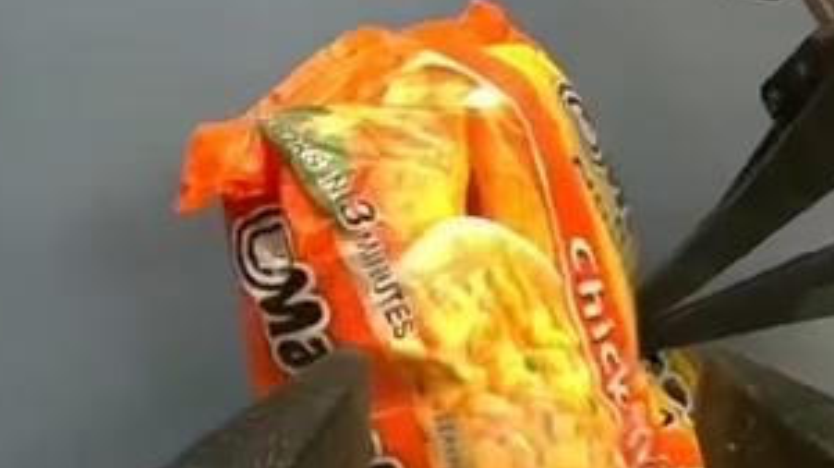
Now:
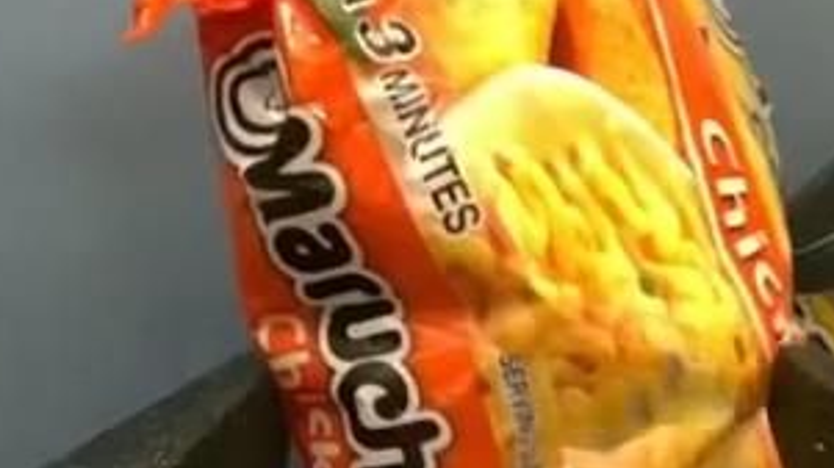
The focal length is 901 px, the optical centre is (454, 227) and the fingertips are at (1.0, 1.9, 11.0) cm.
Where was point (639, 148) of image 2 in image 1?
[529, 265]
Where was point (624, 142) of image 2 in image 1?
[520, 263]
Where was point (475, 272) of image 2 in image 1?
[414, 363]
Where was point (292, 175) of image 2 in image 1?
[293, 304]
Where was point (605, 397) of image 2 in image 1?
[508, 444]
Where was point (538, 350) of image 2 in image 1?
[461, 413]
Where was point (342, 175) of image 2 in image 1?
[327, 303]
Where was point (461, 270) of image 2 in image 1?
[404, 361]
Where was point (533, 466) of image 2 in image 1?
out of view
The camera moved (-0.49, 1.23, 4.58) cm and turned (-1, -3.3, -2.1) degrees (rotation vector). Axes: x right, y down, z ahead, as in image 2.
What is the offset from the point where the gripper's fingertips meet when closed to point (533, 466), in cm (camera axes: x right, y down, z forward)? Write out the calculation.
Match in image 1: out of view, so can't triangulate
Depth ≈ 9.7 cm
Right of the camera = (x - centre x) · depth / focal length = (533 - 454) · 9.7 / 901 = 0.9 cm
Down from the camera = (y - centre y) · depth / focal length = (466 - 227) · 9.7 / 901 = 2.6 cm
From the fingertips = (right, down, depth) - fingertips = (0.9, 2.6, 9.7) - (1.0, 1.9, 11.0) = (-0.1, 0.7, -1.3) cm
Between the fingers? yes
